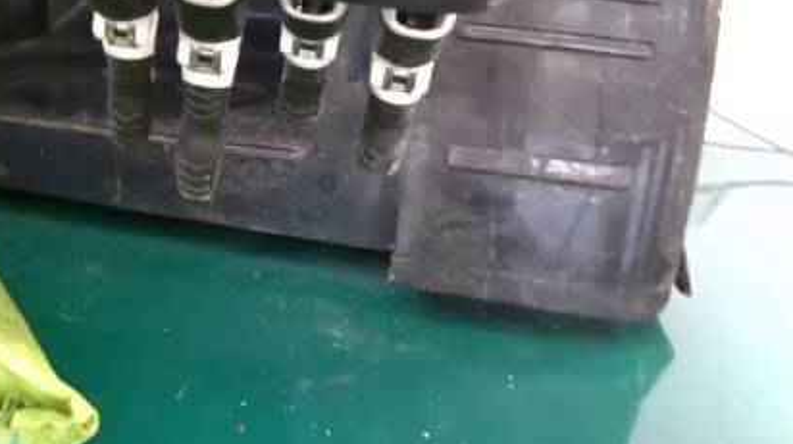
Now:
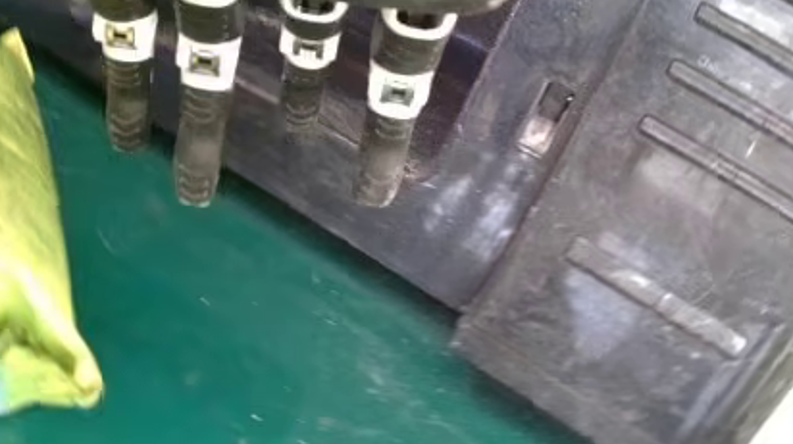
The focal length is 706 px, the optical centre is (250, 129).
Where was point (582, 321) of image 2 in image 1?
[487, 213]
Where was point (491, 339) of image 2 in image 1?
[418, 260]
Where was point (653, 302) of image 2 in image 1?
[537, 172]
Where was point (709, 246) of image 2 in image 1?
[562, 107]
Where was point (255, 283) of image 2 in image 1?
[203, 299]
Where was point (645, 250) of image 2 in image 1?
[511, 133]
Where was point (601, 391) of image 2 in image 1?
[531, 264]
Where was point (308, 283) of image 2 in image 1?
[250, 281]
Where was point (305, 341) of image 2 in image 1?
[264, 328]
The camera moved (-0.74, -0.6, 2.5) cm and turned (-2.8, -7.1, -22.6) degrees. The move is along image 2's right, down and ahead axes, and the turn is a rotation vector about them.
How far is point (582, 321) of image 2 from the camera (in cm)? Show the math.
Match in image 1: (487, 213)
Lens distortion: too large to triangulate
Depth by eye ≈ 18.0 cm
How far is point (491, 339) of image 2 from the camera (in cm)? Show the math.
Match in image 1: (418, 260)
Lens distortion: too large to triangulate
Depth by eye ≈ 19.4 cm
